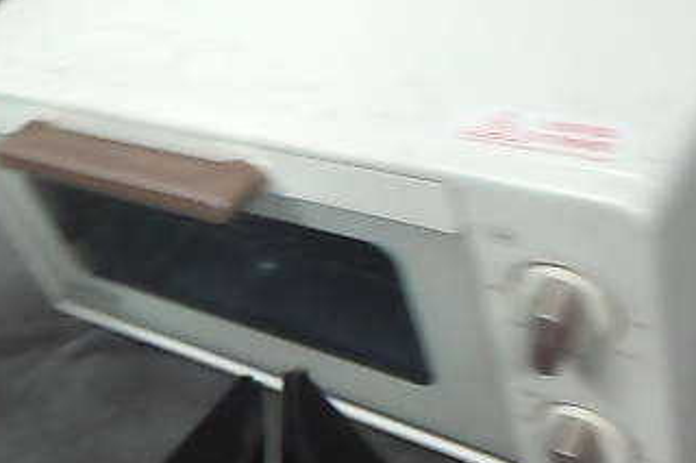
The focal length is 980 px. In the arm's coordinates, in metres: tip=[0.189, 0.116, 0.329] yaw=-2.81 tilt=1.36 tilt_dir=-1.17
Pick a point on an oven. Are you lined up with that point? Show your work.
Oven: pixel (399, 185)
Where the gripper would land, going straight down: below the picture
Offset right in the picture ≈ 0.013 m
Offset up in the picture ≈ 0.192 m
Picture right, in the arm's axes = (cos(yaw), sin(yaw)) = (cos(-2.81), sin(-2.81)) = (-0.946, -0.326)
Picture up, in the arm's axes = (-sin(yaw), cos(yaw)) = (0.326, -0.946)
Move = offset right * picture right + offset up * picture up = 0.013 * (-0.946, -0.326) + 0.192 * (0.326, -0.946) = (0.050, -0.186) m
Target = tip + move = (0.189, 0.116) + (0.050, -0.186) = (0.239, -0.070) m
Length of the move = sqrt(0.050^2 + (-0.186)^2) = 0.193 m
Lined up (within 0.02 m)? 0.193 >= 0.02, so no
